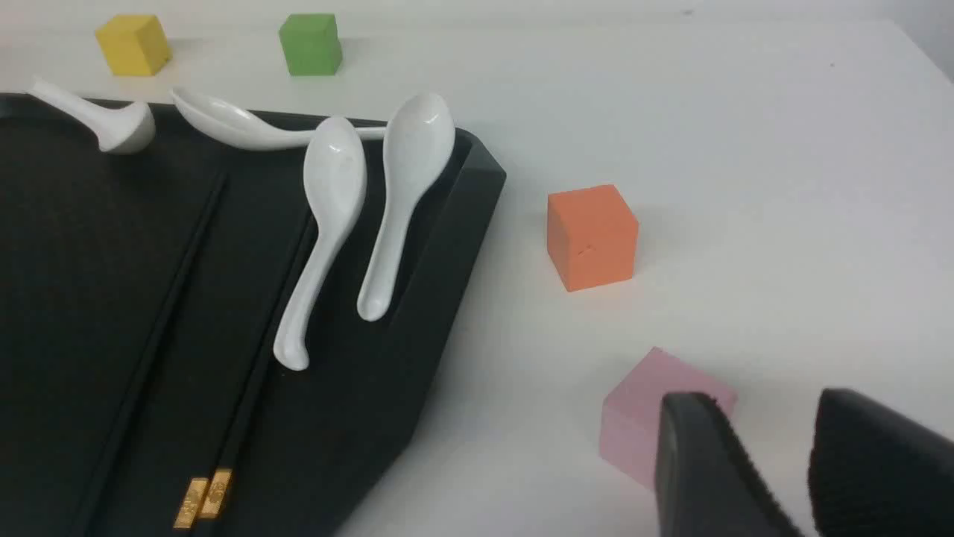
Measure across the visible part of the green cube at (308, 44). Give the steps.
True size ≈ 4.5 cm
Edge pixels: (281, 45), (340, 43)
Apparent size = √((340 - 281)² + (45 - 43)²) = 59 px
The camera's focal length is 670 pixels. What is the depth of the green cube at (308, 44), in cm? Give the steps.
Distance from the camera = focal length · true size / apparent size = 670 · 4.5 / 59 = 51.1 cm
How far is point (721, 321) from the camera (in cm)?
30.4
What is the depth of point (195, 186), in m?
0.411
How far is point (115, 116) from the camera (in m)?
0.450
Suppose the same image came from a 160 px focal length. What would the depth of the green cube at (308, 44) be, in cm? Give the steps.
Distance from the camera = focal length · true size / apparent size = 160 · 4.5 / 59 = 12.2 cm
